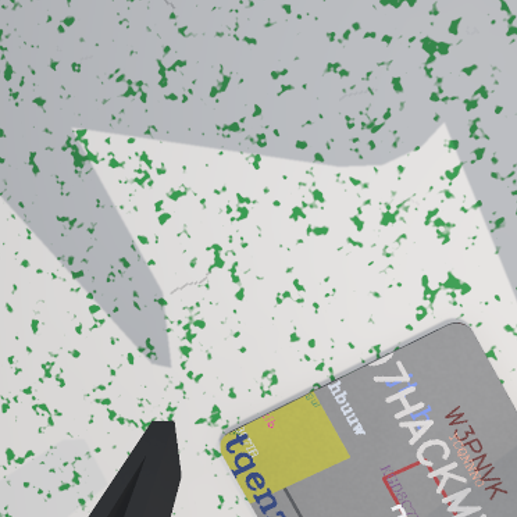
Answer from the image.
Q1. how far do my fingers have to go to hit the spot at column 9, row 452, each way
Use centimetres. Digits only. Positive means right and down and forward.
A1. (-7.6, +1.9, +1.9)

